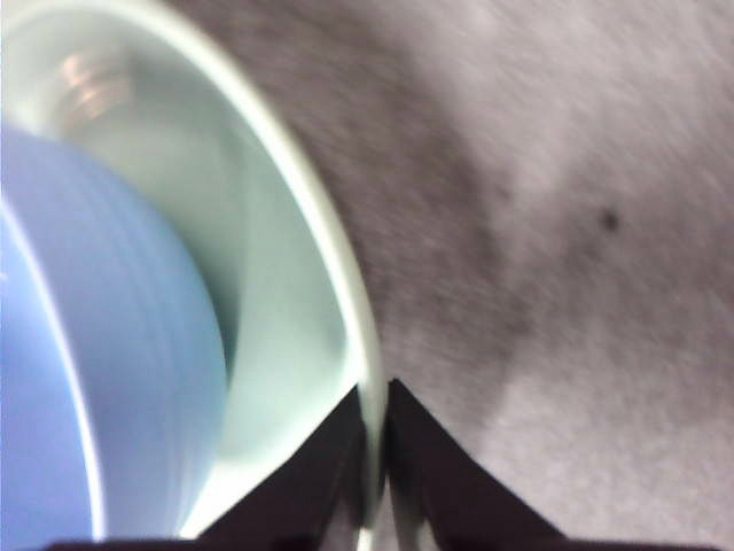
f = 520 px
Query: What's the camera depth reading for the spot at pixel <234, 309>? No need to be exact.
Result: around 0.15 m
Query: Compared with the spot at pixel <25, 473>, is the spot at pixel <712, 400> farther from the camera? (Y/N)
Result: N
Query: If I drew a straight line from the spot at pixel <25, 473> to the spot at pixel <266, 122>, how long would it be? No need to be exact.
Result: around 0.12 m
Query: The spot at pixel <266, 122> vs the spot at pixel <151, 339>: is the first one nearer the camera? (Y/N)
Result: N
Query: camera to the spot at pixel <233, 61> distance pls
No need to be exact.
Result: around 0.15 m
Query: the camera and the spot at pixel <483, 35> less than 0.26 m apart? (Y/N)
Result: Y
